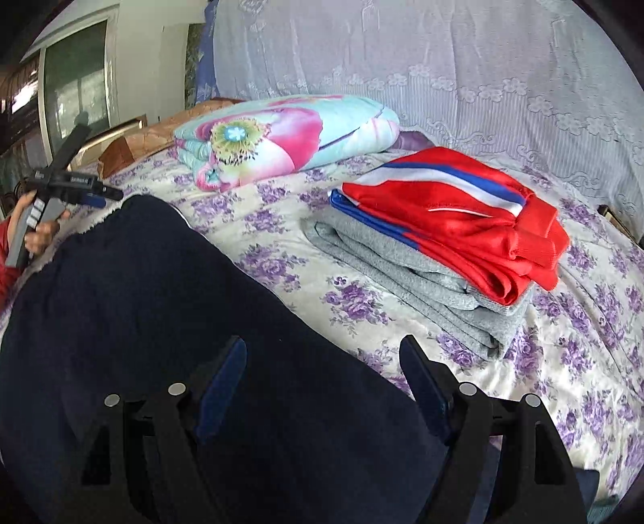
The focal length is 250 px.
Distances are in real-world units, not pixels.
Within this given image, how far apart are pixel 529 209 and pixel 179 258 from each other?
0.344m

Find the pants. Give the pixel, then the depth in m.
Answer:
(160,306), 0.173 m

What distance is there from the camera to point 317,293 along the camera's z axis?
0.734ft

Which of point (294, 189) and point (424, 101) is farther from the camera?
point (424, 101)

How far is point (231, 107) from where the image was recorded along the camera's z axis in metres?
0.509

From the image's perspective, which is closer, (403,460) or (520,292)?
(403,460)

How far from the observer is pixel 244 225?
0.294 m

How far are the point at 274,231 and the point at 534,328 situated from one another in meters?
0.321

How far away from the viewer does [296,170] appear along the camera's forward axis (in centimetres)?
39.3

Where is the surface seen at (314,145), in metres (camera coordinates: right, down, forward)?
(-0.016, -0.217, 0.377)

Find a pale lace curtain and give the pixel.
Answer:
(442, 81)

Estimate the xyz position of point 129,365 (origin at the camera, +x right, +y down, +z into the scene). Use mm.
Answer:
(-146, 68, 135)

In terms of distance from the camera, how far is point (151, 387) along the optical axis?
12.9cm

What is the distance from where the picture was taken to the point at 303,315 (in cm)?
20.6

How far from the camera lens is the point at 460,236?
0.175 m

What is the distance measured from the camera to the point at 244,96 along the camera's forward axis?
2.512ft

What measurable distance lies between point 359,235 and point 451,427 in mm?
193

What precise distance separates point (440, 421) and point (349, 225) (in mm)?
198
